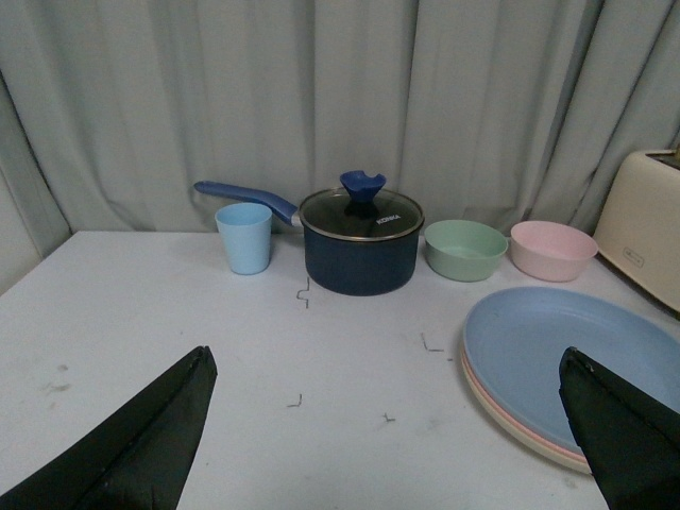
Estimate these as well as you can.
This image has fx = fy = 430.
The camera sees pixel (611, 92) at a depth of 56.0 cm.
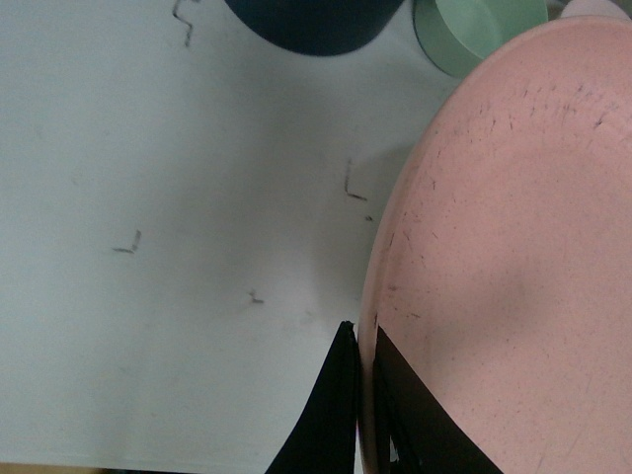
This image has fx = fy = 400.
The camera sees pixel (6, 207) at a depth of 23.8 cm.
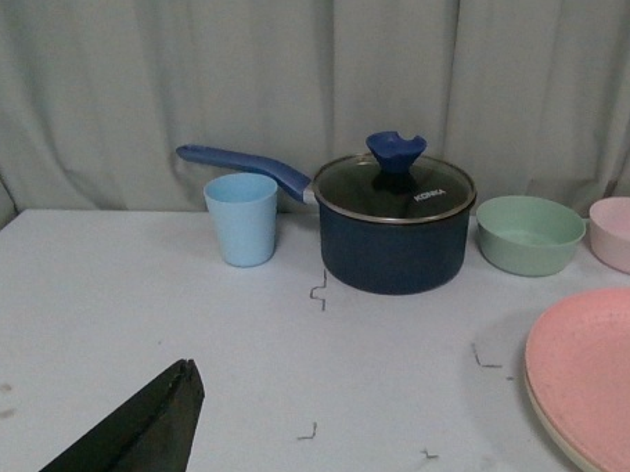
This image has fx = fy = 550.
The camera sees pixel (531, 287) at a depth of 56.6 cm.
